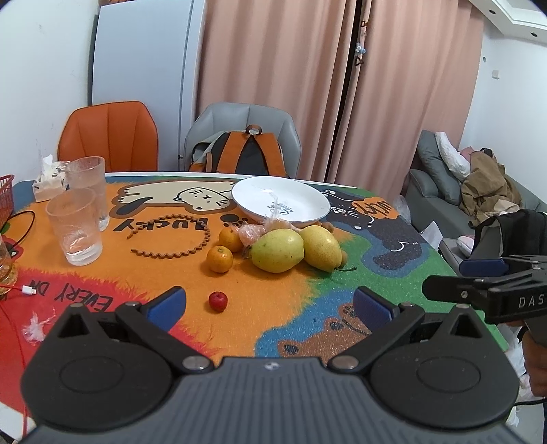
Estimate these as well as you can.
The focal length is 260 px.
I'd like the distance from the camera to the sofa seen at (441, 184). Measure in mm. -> 1811
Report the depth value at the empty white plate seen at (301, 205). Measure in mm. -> 571
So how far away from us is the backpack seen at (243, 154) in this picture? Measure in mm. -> 912
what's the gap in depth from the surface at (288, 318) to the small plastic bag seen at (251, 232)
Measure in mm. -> 77
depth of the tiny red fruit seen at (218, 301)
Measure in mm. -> 299
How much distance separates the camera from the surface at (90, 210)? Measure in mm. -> 293
